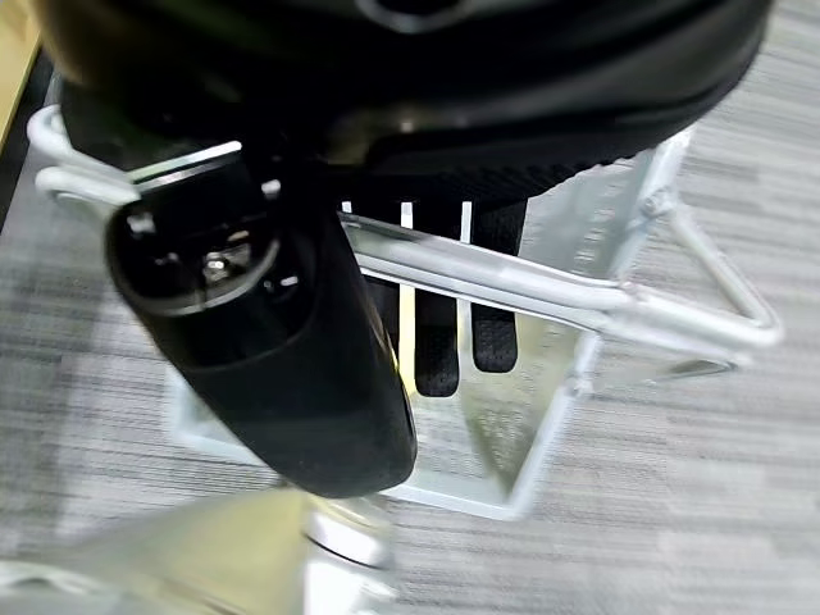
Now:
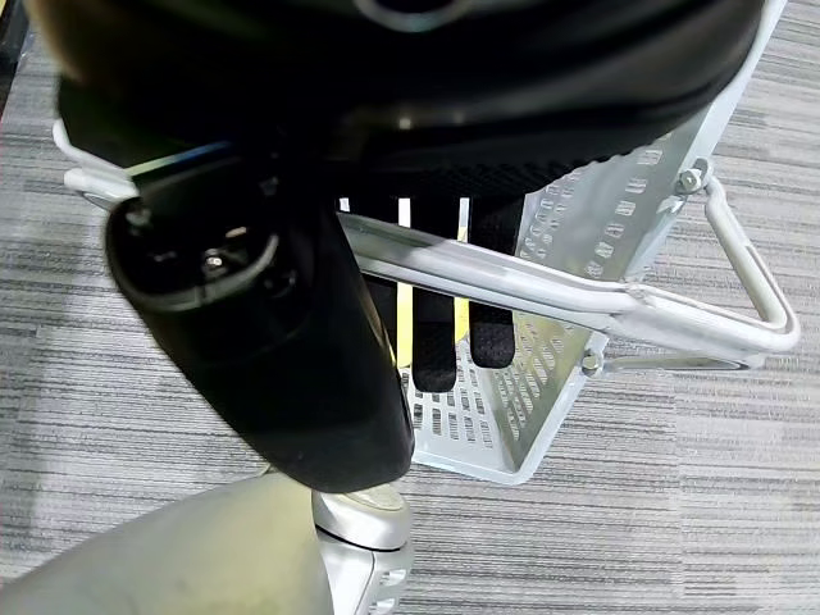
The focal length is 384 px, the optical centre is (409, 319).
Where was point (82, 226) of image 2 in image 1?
hidden
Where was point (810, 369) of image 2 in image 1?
[793, 416]
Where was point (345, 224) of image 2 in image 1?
on the gripper
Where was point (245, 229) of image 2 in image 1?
on the gripper
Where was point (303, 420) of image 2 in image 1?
on the gripper
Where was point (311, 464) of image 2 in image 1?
on the gripper
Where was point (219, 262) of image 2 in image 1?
on the gripper
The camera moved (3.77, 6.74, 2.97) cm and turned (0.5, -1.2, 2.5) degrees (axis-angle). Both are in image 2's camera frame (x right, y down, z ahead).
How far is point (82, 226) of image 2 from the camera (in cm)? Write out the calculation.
In image 1: hidden, so can't triangulate
Depth ≈ 60.8 cm
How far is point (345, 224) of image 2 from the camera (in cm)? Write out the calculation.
In image 1: it moves with the camera, so can't triangulate
Depth ≈ 9.7 cm
